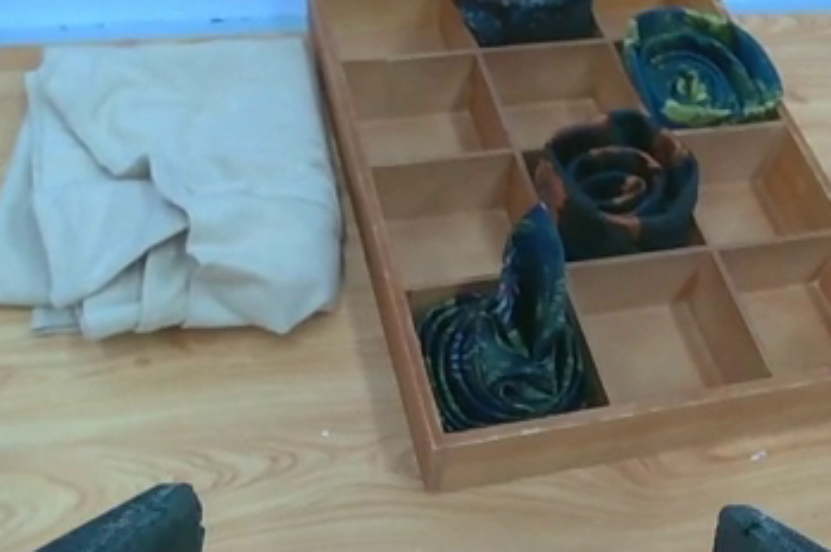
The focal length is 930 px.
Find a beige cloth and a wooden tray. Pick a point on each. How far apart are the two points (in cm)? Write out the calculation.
Beige cloth: pixel (167, 198), depth ≈ 44.1 cm
Wooden tray: pixel (798, 317), depth ≈ 52.7 cm
Difference across the image ≈ 33.5 cm
Depth difference = 52.7 − 44.1 = 8.6 cm
Total distance = √(difference across the image² + depth difference²) = √(33.5² + 8.6²) = 34.6 cm
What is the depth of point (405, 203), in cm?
52.4
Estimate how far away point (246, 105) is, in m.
0.549
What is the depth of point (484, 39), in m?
0.555
